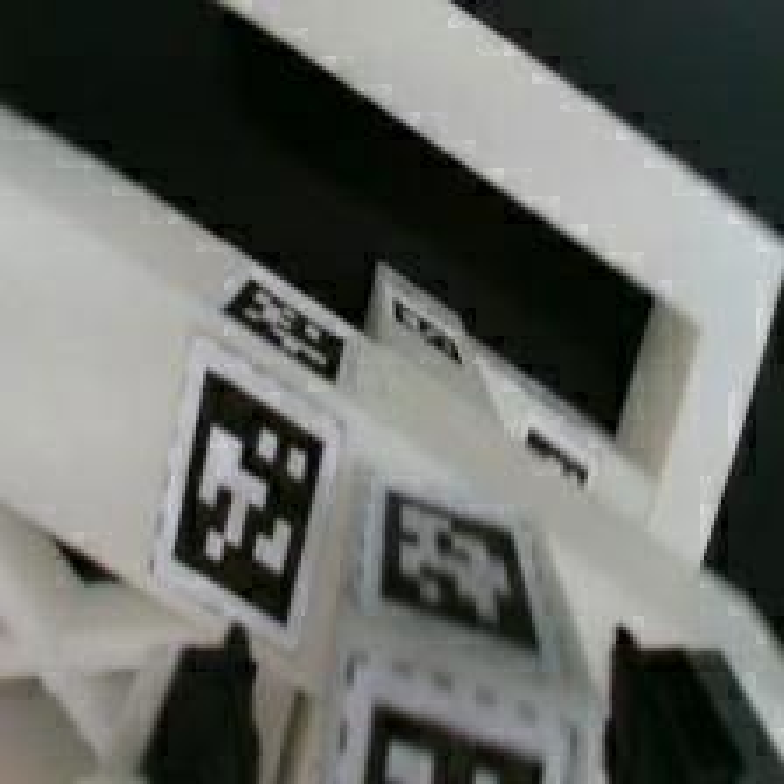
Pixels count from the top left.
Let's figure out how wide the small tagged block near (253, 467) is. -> 2.6 centimeters.
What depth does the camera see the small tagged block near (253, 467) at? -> 9.4 centimeters.
